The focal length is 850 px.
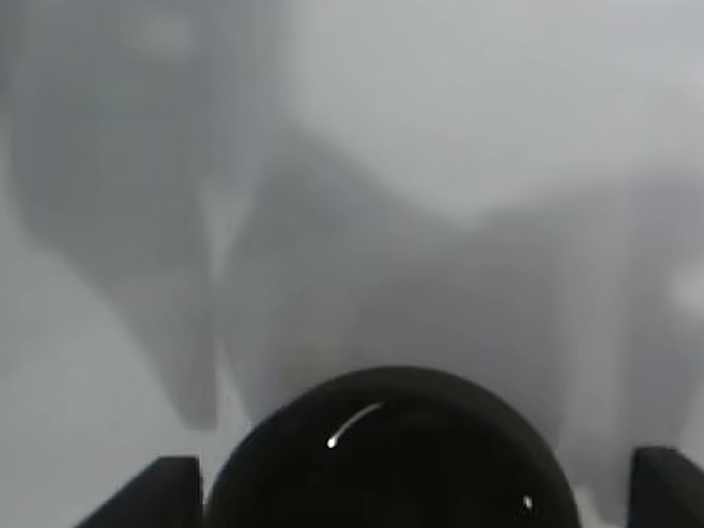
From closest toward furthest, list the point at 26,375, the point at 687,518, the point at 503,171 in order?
the point at 687,518, the point at 503,171, the point at 26,375

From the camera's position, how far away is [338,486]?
12.0 cm

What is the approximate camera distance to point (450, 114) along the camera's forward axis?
0.114 m

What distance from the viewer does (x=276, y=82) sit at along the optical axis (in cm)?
12.0

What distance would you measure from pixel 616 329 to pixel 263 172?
5.3 cm

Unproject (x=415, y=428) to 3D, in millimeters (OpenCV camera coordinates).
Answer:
(9, 23, 117)

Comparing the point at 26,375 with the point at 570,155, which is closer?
the point at 570,155

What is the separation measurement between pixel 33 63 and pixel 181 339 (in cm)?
4.5

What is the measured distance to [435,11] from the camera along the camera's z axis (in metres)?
0.113

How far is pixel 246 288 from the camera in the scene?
0.125 meters

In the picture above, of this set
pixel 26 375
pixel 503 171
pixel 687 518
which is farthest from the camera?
pixel 26 375

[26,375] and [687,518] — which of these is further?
[26,375]

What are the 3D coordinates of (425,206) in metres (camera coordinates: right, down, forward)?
(0.010, -0.008, 0.116)

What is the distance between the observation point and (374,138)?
4.61 inches

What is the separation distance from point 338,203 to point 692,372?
2.09 inches

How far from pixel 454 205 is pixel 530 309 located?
1.8 cm

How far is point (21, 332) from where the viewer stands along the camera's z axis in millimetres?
134

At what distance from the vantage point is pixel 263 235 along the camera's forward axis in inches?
4.84

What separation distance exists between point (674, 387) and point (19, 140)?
3.93 inches

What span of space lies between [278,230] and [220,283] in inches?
0.48

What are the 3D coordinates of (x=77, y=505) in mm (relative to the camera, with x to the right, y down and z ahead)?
(-43, 38, 136)

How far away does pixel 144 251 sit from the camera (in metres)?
0.128
